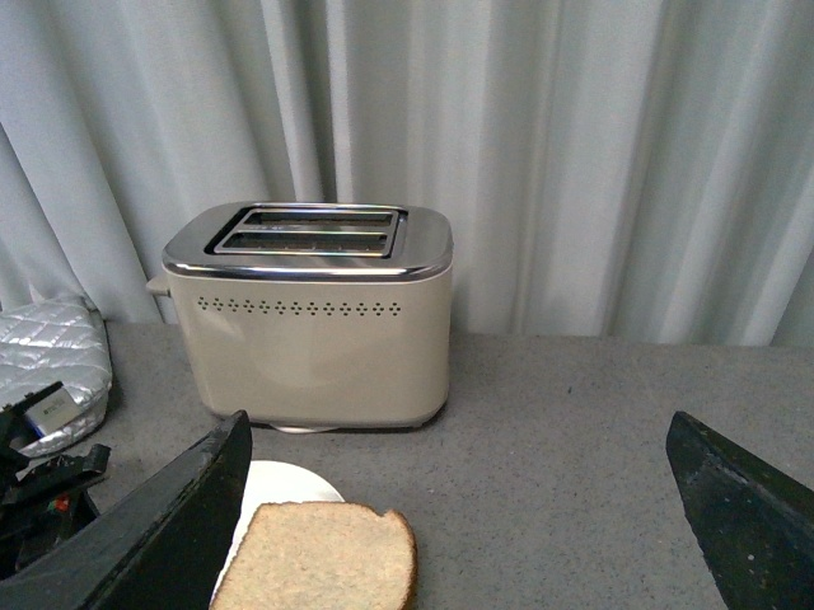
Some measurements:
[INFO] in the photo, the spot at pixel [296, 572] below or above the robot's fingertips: below
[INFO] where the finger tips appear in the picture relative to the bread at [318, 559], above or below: above
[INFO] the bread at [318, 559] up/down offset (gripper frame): down by 26 centimetres
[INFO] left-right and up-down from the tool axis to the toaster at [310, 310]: left by 9 centimetres and down by 14 centimetres
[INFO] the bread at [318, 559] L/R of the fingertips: left
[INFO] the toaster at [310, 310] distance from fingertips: 32 centimetres
